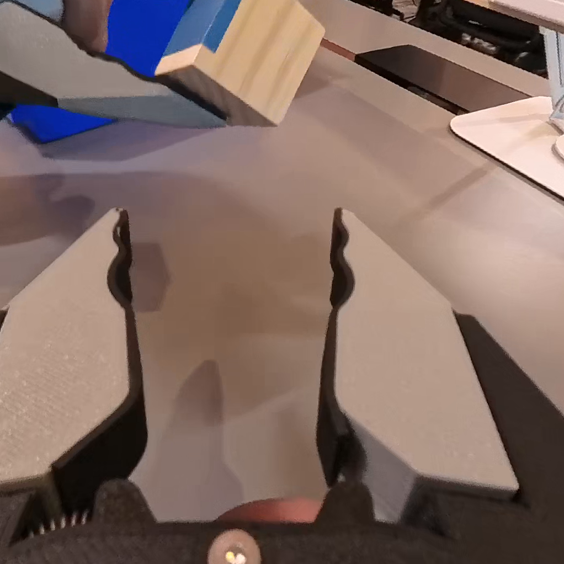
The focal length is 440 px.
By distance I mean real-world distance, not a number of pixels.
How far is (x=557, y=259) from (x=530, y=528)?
0.30 m

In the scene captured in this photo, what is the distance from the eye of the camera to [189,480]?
0.19m

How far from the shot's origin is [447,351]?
87 millimetres

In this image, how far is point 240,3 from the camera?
0.444 ft

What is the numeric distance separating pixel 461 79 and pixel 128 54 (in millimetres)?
377

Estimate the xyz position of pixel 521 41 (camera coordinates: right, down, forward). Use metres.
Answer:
(0.984, -1.023, 1.926)

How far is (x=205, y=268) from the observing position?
10.60 inches

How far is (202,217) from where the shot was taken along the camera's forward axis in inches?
11.88

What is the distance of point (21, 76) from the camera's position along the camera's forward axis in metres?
0.15

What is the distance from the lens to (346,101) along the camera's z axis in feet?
1.49

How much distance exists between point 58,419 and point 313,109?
41.8 centimetres

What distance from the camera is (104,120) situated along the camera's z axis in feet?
1.21

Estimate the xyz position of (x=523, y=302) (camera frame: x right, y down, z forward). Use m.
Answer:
(0.140, 0.010, 0.285)

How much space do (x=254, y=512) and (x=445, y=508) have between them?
0.457ft

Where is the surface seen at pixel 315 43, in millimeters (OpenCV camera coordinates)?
(11, -86, 156)

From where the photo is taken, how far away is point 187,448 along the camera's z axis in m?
0.20
